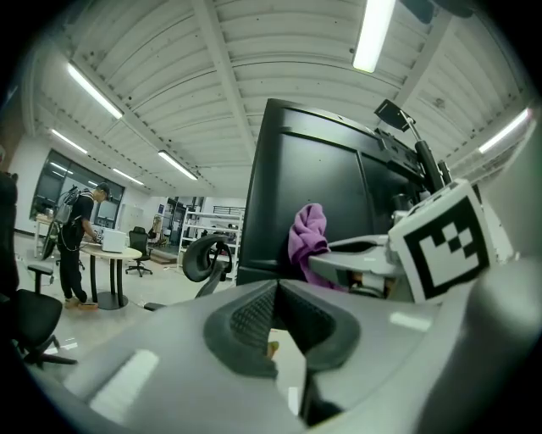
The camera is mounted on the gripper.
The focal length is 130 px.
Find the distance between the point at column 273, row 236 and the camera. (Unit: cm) About 23.2 centimeters.
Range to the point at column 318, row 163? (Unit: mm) About 287 millimeters.
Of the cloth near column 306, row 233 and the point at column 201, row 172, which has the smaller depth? The cloth near column 306, row 233.
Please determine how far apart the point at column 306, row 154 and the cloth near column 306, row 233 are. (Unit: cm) About 21.3 centimeters.
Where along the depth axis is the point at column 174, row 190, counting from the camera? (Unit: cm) About 379.7 centimeters.
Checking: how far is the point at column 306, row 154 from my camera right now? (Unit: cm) About 29.0 centimeters.
